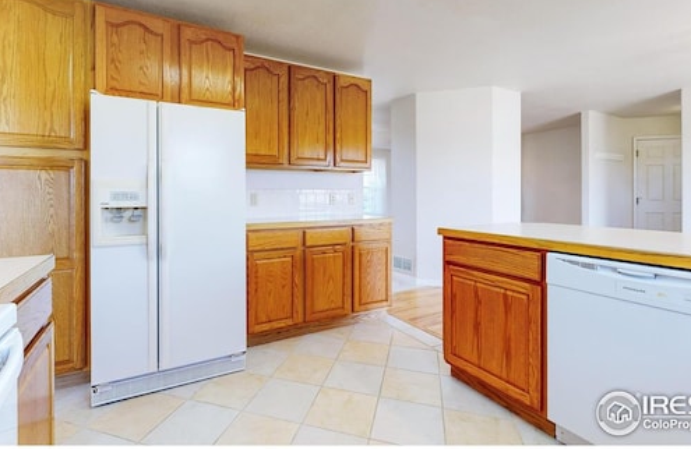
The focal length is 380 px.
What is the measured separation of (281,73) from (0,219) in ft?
6.86

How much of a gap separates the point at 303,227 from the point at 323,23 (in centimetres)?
146

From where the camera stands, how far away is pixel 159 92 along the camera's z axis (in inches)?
86.1

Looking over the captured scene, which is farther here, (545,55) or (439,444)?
(545,55)

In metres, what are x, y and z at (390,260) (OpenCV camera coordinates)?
(0.38, 0.32, 3.38)

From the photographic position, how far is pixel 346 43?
311 centimetres

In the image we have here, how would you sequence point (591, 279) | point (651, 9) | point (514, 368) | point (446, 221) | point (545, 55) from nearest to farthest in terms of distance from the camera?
point (591, 279)
point (514, 368)
point (651, 9)
point (545, 55)
point (446, 221)

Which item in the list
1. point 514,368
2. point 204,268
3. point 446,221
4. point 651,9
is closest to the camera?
point 514,368

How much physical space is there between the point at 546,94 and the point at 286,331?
14.4 ft

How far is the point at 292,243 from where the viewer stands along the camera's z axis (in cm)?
276

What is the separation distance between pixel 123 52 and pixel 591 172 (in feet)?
21.3

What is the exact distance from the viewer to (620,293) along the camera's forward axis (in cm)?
138

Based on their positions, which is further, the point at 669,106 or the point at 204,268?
the point at 669,106

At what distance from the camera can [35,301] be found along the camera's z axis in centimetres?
103

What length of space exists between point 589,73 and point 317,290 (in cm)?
369

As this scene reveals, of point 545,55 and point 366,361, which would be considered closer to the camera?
point 366,361

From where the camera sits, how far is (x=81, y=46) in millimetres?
1999

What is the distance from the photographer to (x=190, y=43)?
229 cm

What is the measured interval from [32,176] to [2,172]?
124mm

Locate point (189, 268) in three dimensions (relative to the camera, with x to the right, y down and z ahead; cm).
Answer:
(-89, 25, 209)

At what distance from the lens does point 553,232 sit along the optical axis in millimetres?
1899

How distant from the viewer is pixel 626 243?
4.80 ft

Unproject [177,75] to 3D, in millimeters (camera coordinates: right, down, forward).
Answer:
(-1011, -889, 2243)
